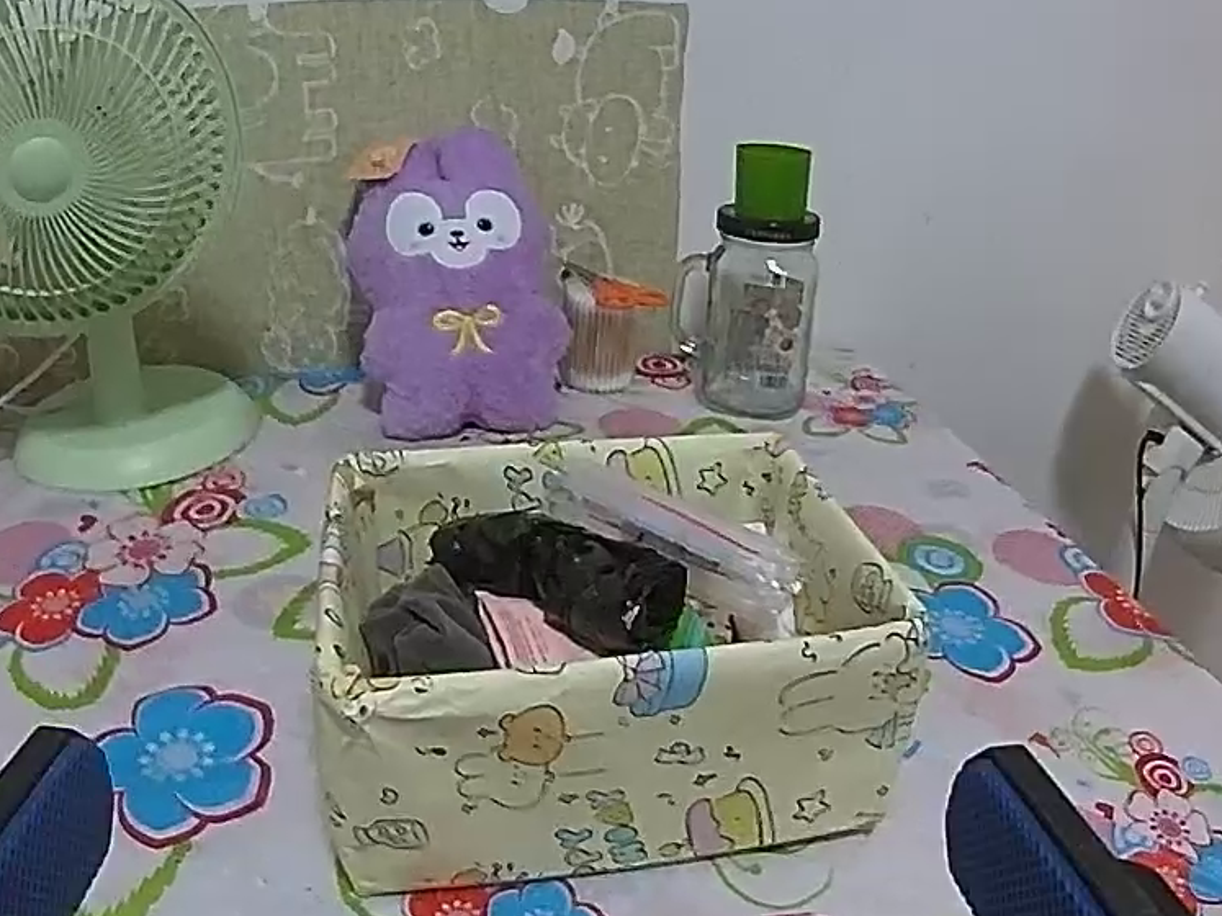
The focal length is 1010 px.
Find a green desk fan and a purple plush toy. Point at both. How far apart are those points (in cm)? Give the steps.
Green desk fan: at (59, 187), depth ≈ 47.0 cm
Purple plush toy: at (457, 301), depth ≈ 64.8 cm
Difference in the image plane ≈ 20.1 cm
Depth difference = 64.8 - 47.0 = 17.8 cm
Distance = √(difference in the image plane² + depth difference²) = √(20.1² + 17.8²) = 26.8 cm
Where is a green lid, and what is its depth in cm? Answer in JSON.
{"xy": [771, 182], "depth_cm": 63.7}
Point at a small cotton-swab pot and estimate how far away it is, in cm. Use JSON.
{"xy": [602, 326], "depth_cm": 71.3}
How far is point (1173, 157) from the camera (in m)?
0.824
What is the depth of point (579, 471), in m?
0.426
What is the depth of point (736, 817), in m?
0.324
